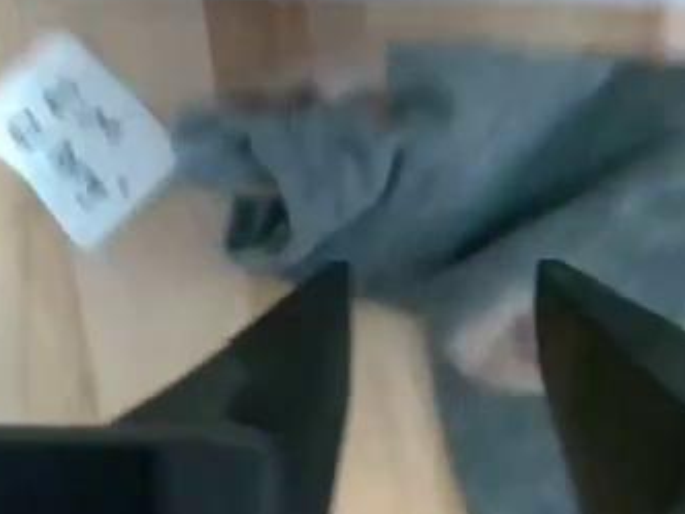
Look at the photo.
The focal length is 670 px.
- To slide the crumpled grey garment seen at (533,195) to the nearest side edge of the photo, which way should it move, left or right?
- right
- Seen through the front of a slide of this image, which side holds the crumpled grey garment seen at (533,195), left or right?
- right
